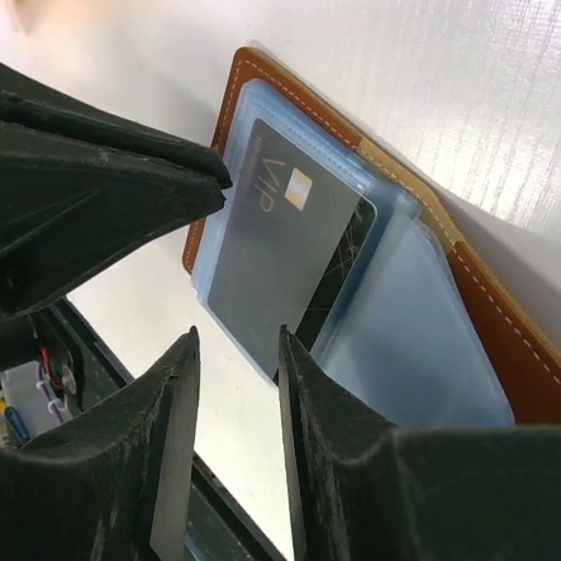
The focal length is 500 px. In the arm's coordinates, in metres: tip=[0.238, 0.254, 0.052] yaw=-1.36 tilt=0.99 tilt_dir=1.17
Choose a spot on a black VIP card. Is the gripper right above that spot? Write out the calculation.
Black VIP card: pixel (299, 226)
Where the gripper would land: (301, 320)
Error right in the picture: about -0.001 m
Error up in the picture: about 0.032 m
Picture right, in the arm's axes = (cos(yaw), sin(yaw)) = (cos(-1.36), sin(-1.36)) = (0.209, -0.978)
Picture up, in the arm's axes = (-sin(yaw), cos(yaw)) = (0.978, 0.209)
Move = error right * picture right + error up * picture up = -0.001 * (0.209, -0.978) + 0.032 * (0.978, 0.209) = (0.031, 0.008) m
Target = tip + move = (0.238, 0.254) + (0.031, 0.008) = (0.269, 0.262) m
Distance to move = sqrt(0.031^2 + 0.008^2) = 0.032 m
Lined up (within 0.02 m)? 0.032 >= 0.02, so no
